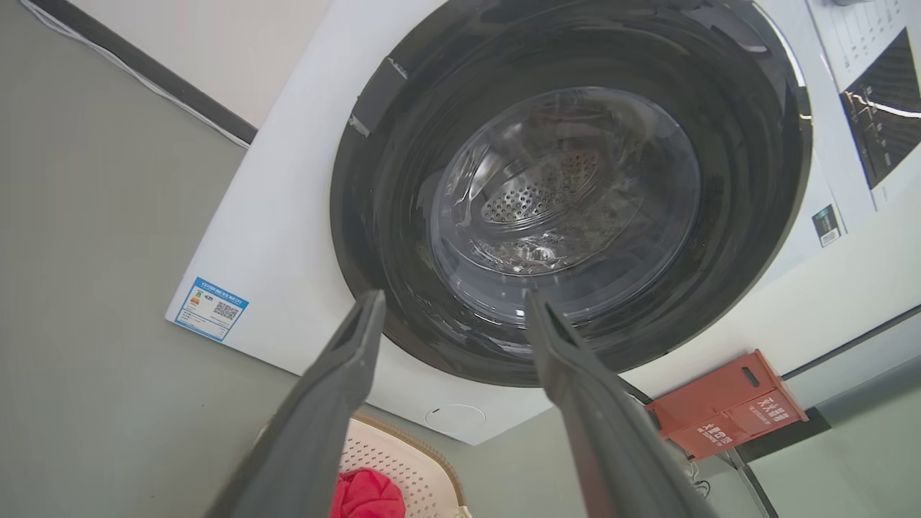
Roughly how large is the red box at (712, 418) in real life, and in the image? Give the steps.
True size ≈ 39.1 cm
Edge pixels: (672, 439), (782, 384)
Size in pixels = √((782 − 672)² + (439 − 384)²) = 123 px
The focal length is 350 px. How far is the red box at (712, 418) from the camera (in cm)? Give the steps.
Distance = focal length × true size ÷ size in pixels = 350 × 39.1 ÷ 123 = 111.3 cm
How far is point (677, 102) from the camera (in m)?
0.312
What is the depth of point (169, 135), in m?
0.745
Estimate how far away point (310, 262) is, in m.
0.425
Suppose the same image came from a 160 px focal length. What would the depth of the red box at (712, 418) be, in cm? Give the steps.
Distance = focal length × true size ÷ size in pixels = 160 × 39.1 ÷ 123 = 50.9 cm
